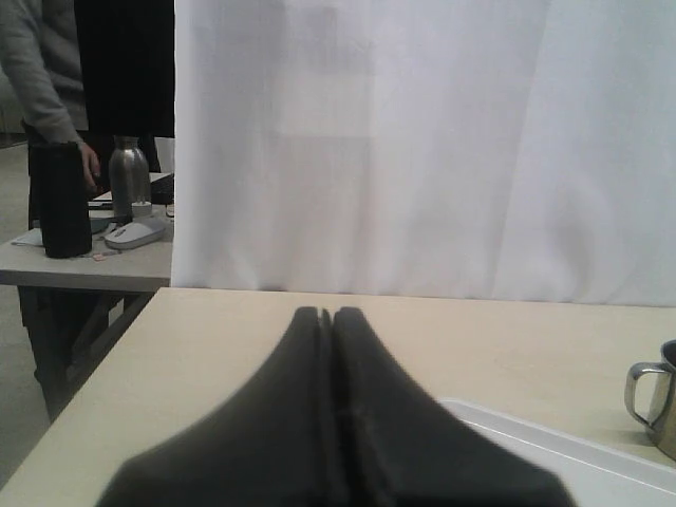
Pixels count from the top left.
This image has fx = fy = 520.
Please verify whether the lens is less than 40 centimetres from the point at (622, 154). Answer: no
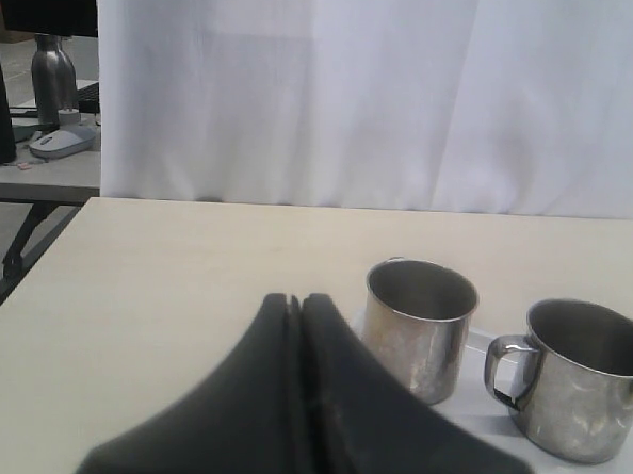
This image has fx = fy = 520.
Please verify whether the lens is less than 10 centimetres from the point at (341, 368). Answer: yes
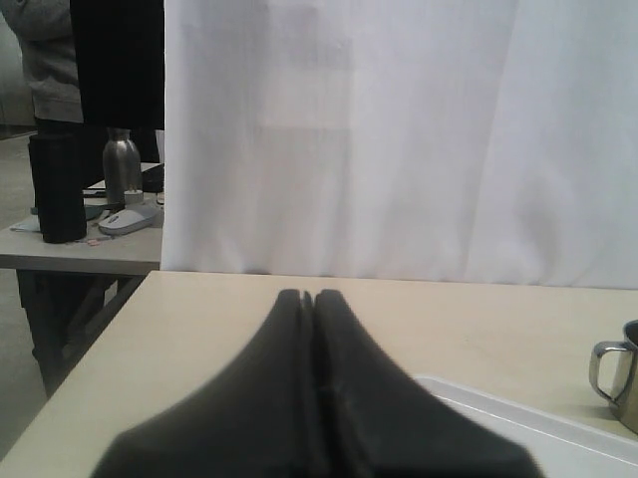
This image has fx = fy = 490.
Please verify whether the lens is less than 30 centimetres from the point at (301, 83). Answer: no
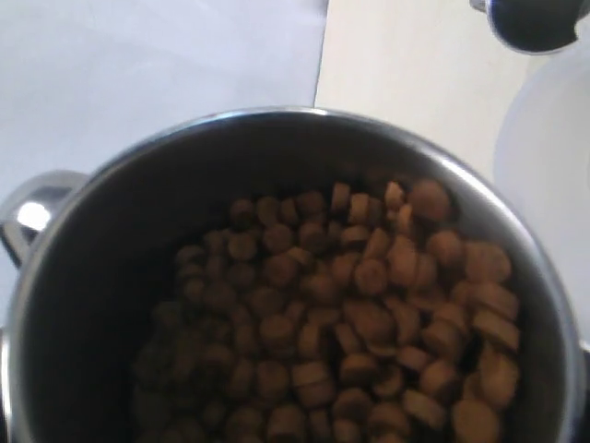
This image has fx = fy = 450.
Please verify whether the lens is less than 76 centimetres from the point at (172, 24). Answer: yes
